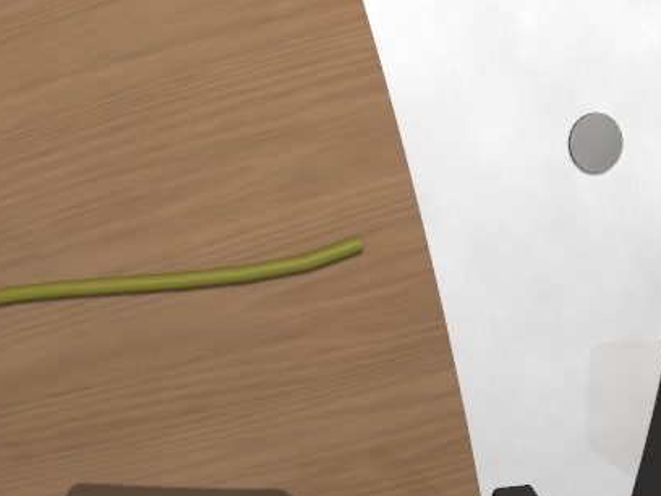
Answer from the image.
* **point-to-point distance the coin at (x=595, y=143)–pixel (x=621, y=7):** 2.2 in
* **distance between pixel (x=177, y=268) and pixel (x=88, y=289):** 1.4 in
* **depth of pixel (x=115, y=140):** 9.7 in
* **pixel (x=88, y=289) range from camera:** 9.9 in
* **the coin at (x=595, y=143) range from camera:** 10.1 in
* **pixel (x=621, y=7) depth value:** 9.7 in
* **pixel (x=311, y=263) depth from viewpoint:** 10.1 in
